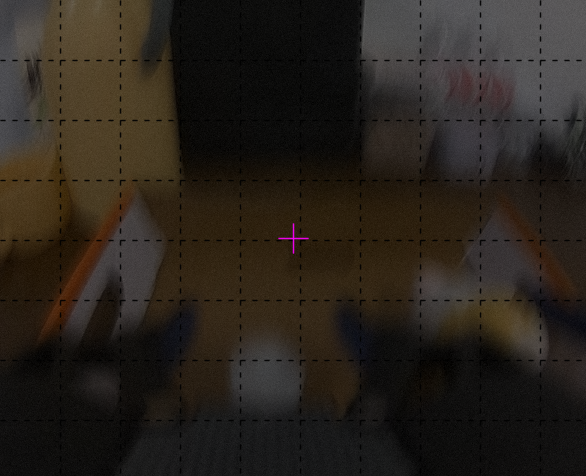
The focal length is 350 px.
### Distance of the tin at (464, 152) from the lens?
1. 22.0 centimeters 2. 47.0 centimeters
2

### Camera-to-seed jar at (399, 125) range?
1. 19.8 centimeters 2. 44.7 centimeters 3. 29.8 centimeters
2

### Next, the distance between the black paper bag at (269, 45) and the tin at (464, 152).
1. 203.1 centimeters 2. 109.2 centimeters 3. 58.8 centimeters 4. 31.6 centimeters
4

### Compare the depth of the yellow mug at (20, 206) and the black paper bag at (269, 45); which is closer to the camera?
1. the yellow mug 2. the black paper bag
1

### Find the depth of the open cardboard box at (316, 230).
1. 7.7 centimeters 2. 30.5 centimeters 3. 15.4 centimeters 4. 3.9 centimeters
2

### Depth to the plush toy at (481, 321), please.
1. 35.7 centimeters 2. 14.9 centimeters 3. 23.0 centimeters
2

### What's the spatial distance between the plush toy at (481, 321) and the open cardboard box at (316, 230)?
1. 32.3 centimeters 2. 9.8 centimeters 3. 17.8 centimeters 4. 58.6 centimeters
3

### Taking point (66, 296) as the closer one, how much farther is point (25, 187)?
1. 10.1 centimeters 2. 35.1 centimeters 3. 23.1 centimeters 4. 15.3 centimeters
1

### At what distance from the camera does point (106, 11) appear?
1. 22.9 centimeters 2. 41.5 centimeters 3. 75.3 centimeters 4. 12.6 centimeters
1

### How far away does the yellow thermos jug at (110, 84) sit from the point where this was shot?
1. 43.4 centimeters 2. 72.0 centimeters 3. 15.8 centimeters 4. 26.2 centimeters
4

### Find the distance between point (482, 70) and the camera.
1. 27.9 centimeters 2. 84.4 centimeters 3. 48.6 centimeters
3

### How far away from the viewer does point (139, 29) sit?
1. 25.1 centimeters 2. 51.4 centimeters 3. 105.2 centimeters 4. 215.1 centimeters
1

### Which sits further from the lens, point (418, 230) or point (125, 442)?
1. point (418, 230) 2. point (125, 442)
1

